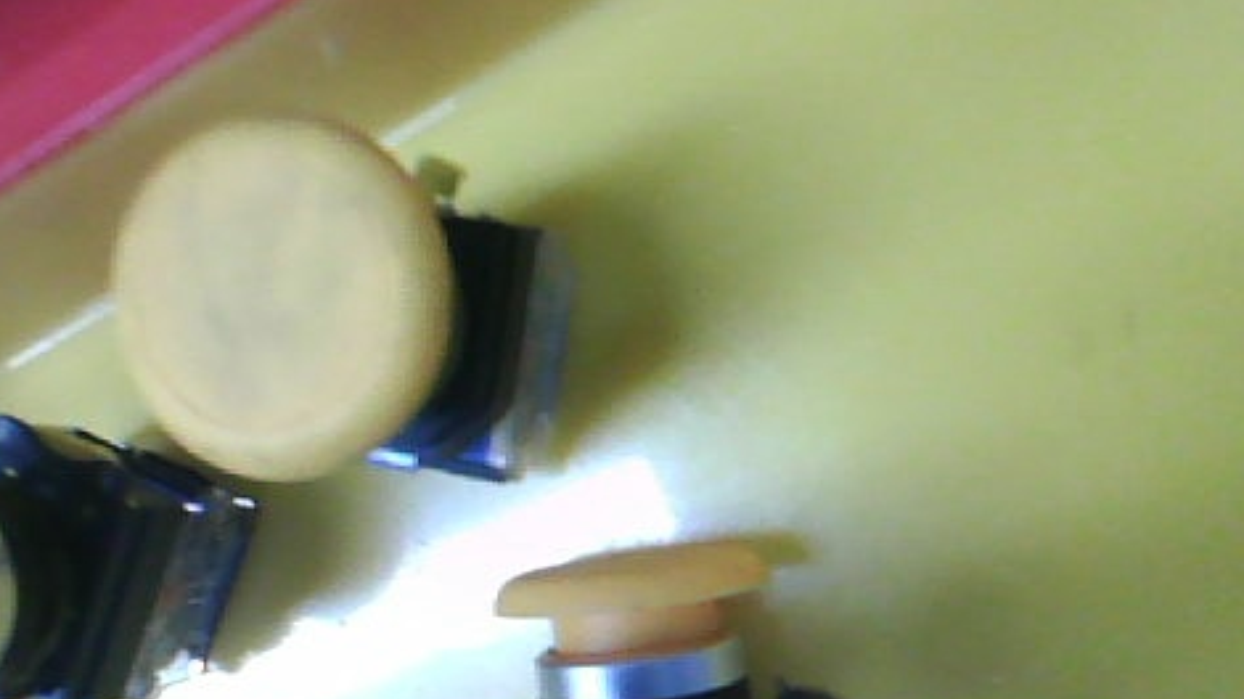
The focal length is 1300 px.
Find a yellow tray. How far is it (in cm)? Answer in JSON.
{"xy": [922, 154], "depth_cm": 18.8}
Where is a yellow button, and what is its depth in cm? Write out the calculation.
Location: (281, 260)
Opposite edges: (283, 120), (283, 477)
Span in the image = 477 - 120 = 357 px
Physical span ~ 3.7 cm
Depth = focal length * physical span / span in the image = 1300 * 3.7 / 357 = 13.5 cm
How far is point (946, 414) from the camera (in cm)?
18.7
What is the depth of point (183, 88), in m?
0.191
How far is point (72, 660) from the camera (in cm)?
18.5
